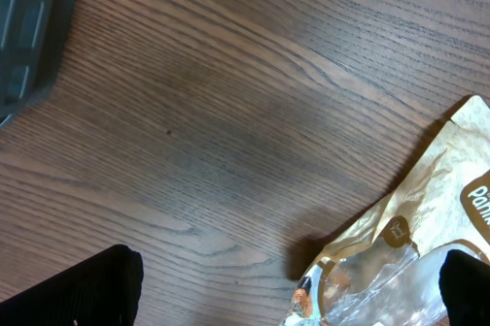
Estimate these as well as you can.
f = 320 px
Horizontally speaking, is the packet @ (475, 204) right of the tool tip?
yes
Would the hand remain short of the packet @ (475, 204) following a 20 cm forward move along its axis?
no
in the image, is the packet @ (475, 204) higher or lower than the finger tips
higher
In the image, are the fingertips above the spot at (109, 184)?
no
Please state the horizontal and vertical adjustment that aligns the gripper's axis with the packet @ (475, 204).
13.8 cm to the right; 6.3 cm down
